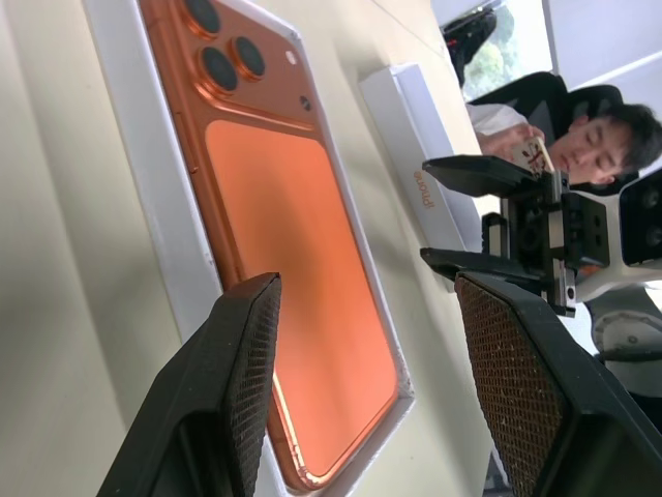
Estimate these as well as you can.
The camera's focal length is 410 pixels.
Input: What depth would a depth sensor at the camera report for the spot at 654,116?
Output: about 89.8 cm
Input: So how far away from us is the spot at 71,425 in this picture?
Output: about 9.1 cm
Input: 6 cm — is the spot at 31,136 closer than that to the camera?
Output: no
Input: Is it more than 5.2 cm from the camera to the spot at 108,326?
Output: yes
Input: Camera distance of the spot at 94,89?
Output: about 12.2 cm
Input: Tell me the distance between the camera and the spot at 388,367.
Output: about 17.9 cm
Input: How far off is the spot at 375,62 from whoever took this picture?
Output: about 35.8 cm
